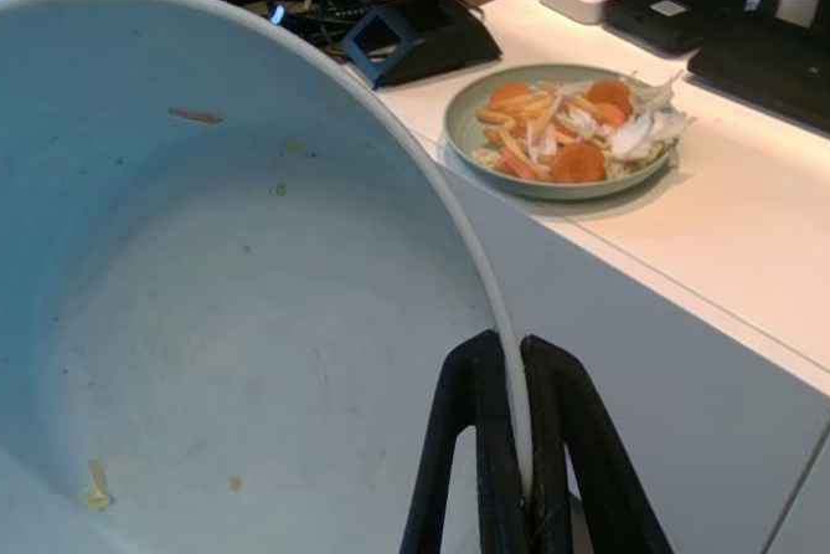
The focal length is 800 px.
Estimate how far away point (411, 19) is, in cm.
78.8
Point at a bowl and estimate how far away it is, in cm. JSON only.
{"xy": [464, 132], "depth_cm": 67.9}
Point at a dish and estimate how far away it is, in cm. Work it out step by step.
Position in the image: (563, 132)
Opposite edges: (447, 132), (681, 132)
Size in pixels = 681 − 447 = 234 px
Physical size ≈ 19.3 cm
Depth = focal length × physical size ÷ size in pixels = 800 × 19.3 ÷ 234 = 66.0 cm
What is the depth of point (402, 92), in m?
0.756
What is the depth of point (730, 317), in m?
0.547
